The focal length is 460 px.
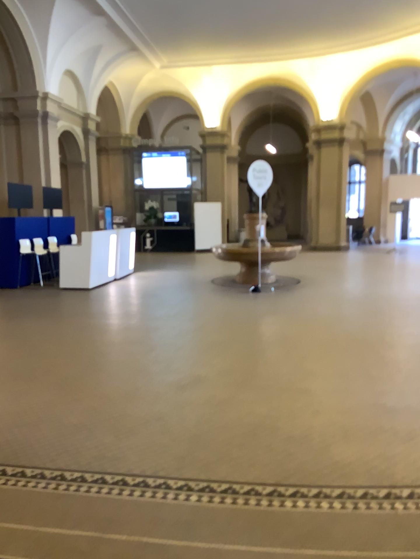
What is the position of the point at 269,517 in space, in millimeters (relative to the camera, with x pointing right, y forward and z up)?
(299, 2287, -1222)

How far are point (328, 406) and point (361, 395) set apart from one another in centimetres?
39

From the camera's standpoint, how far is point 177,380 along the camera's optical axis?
4180 millimetres

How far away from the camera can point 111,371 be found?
4395 mm

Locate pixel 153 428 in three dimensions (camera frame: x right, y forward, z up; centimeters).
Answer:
(-40, 324, -110)

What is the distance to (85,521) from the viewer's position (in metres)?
2.26

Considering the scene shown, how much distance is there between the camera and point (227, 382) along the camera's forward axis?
4.12 metres

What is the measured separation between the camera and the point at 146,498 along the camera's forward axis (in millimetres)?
2453

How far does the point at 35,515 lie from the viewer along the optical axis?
230cm

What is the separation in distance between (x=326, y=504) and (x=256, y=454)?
0.59 meters

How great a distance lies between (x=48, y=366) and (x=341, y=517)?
3.18 metres

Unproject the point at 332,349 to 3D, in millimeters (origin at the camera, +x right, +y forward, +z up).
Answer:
(1344, 4988, -830)

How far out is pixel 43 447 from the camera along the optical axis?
9.75ft

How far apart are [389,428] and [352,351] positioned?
1718 mm

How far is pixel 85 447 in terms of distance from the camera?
9.75ft

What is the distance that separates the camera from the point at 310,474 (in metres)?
2.67
